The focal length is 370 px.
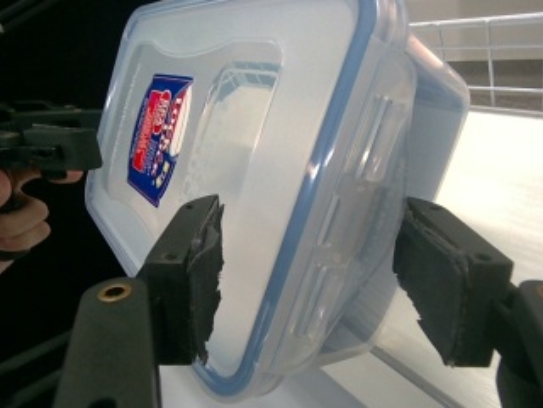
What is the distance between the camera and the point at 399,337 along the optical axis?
1.074ft

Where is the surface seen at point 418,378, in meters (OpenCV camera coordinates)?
(0.120, 0.142, 0.298)

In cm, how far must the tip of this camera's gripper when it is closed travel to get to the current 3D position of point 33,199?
24.0

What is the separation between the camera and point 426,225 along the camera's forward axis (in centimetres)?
8.3

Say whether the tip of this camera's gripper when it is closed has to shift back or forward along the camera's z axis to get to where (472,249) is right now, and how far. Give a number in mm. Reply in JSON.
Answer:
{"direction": "back", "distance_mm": 42}

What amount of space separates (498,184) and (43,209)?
43.8cm

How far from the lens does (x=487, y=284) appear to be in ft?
0.217

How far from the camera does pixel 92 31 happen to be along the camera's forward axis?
1.018m

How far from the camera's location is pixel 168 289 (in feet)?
0.223

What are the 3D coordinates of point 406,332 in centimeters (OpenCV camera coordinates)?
(12.1, 11.5, 32.7)

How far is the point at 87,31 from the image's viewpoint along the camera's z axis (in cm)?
101.1

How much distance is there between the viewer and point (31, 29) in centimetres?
94.3

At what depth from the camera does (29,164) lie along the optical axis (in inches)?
8.43

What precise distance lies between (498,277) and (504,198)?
38.4 centimetres

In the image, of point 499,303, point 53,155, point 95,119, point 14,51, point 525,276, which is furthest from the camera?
point 14,51

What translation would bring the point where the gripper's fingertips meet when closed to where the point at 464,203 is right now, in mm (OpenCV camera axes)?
(204, -7, 294)

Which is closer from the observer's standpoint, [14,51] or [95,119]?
[95,119]

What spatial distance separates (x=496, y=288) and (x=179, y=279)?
0.190ft

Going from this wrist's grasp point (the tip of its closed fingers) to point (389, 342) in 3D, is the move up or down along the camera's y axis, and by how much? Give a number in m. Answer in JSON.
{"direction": "down", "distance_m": 0.118}

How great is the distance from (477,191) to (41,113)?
0.420 m

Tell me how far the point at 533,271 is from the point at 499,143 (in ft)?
0.577

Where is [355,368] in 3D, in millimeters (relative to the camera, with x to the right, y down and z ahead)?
(75, 146, 326)

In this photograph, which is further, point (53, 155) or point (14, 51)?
point (14, 51)

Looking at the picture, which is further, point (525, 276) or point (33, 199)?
point (525, 276)

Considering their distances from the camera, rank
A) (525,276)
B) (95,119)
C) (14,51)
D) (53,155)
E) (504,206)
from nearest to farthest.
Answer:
(53,155), (95,119), (525,276), (504,206), (14,51)

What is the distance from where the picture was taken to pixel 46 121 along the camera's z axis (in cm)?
25.0

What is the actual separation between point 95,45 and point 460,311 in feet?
3.919
